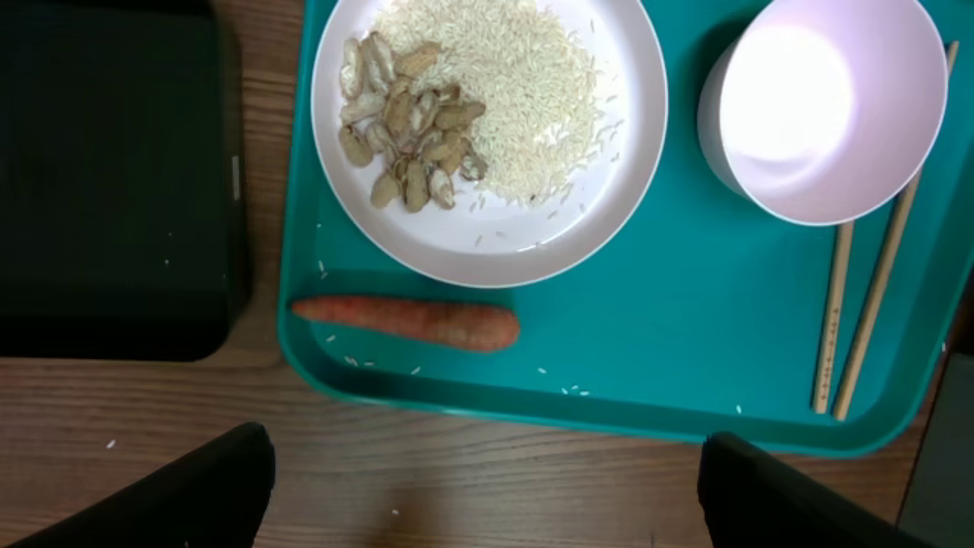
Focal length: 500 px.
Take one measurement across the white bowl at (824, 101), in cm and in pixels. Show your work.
True size ≈ 11.7 cm
Edges: (699, 112), (942, 112)
Size in the image = 942 - 699 = 243 px
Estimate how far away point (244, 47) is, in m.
0.260
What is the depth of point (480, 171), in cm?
27.1
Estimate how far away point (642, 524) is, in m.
0.348
